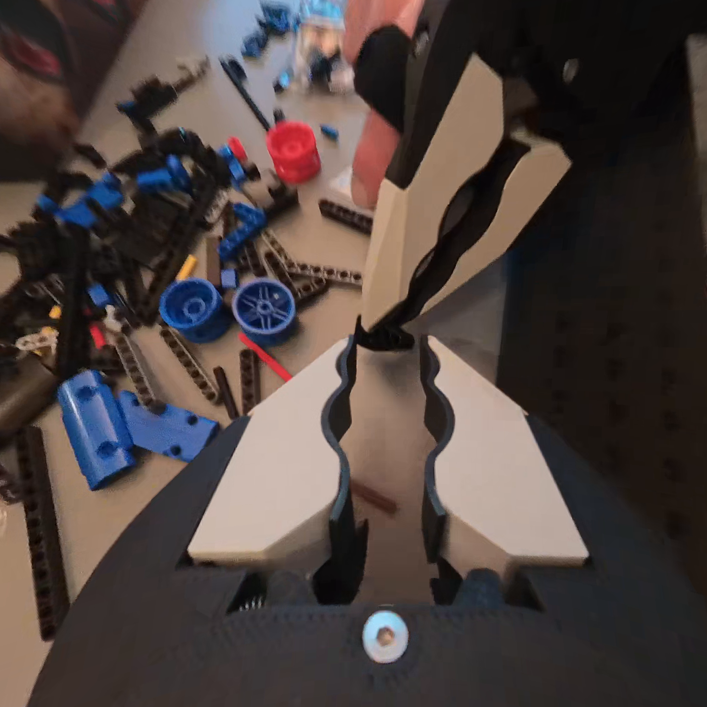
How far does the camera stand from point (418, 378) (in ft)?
0.636

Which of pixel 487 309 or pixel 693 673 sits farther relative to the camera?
pixel 487 309

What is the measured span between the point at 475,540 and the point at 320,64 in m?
0.324

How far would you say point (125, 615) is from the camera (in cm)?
5.6

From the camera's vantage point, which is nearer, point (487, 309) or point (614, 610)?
point (614, 610)

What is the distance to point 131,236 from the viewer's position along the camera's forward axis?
0.827ft

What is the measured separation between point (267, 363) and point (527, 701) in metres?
0.182

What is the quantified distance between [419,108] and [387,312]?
7.2 cm

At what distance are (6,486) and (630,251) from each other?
1.094ft

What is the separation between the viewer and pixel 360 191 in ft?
0.585

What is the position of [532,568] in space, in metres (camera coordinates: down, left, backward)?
(0.036, -0.030, -0.056)

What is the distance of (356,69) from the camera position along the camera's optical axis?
0.140 meters

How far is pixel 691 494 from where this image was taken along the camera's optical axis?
0.446 ft

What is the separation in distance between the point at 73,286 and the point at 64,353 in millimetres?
42

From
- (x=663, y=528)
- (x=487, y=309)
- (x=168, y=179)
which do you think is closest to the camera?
(x=663, y=528)

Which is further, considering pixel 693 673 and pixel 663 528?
pixel 663 528

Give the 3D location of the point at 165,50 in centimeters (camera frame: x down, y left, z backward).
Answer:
(-23.9, 14.6, -33.1)

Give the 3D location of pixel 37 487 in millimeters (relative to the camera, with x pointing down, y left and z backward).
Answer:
(66, 150, -190)

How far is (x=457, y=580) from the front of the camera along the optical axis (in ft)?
0.498

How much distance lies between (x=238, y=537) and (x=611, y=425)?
161 mm

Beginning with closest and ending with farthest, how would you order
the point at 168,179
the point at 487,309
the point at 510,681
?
the point at 510,681 < the point at 487,309 < the point at 168,179

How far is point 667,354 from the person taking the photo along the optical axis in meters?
0.161

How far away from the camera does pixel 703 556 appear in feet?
0.417
